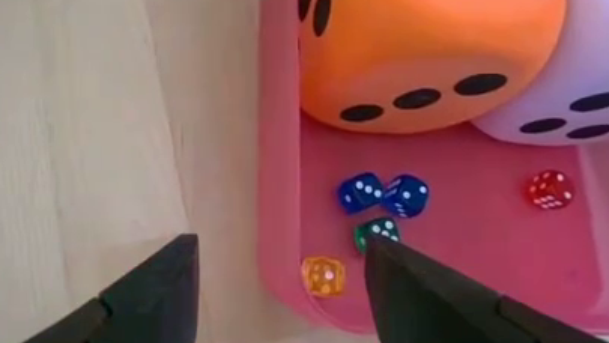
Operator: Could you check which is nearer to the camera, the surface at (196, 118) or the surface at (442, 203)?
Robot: The surface at (196, 118) is closest.
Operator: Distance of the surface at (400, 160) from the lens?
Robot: The camera is 0.229 meters from the surface at (400, 160).
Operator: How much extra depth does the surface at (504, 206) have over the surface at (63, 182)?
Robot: It's 0.067 meters farther away.
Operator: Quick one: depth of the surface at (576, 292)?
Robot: It's about 0.242 meters away.
